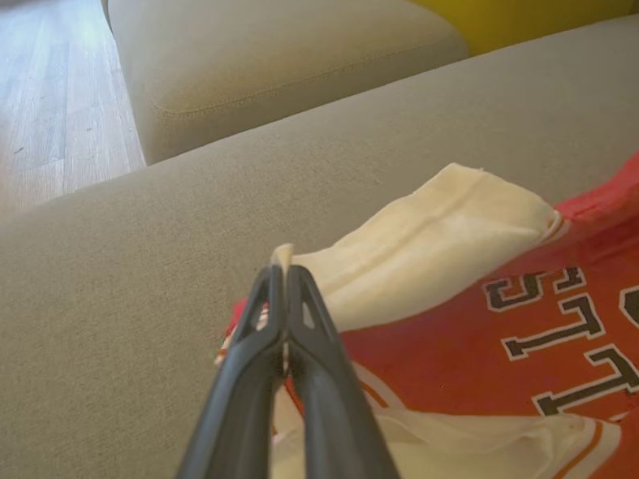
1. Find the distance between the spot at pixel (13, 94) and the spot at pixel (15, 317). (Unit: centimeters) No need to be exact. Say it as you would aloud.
one hundred sixty-eight centimetres
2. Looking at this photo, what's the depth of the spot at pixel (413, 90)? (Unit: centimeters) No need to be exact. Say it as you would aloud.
forty-four centimetres
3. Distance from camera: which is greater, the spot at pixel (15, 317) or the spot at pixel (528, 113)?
the spot at pixel (528, 113)
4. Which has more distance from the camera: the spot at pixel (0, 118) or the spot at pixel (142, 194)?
the spot at pixel (0, 118)
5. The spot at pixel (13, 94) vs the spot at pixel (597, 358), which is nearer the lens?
the spot at pixel (597, 358)
